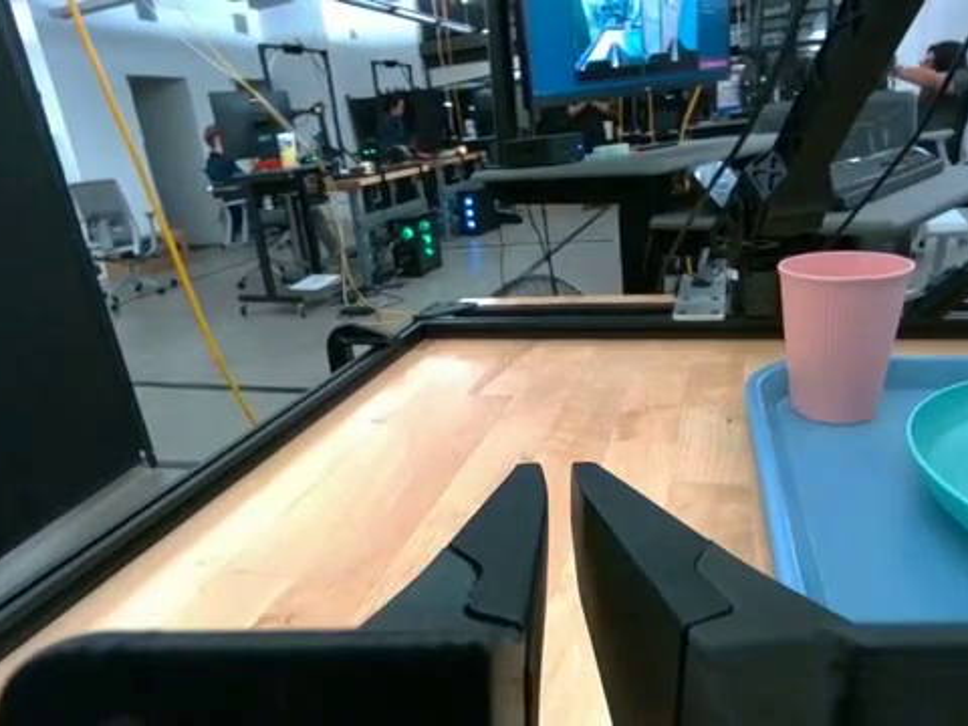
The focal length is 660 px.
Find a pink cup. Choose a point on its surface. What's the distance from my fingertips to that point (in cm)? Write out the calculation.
Where the fingertips would meet: at (550, 483), depth ≈ 11.0 cm
Pink cup: at (843, 333), depth ≈ 43.0 cm
Forward = object depth − fingertip depth = 43.0 − 11.0 = 32.0 cm
Right of the fingertips ≈ 22.4 cm
Down from the fingertips ≈ -4.3 cm
Straight-line distance = √(forward² + right² + down²) = √(32.0² + 22.4² + (-4.3)²) = 39.3 cm
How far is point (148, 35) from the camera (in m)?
4.954
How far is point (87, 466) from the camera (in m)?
2.397
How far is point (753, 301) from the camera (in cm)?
65.9
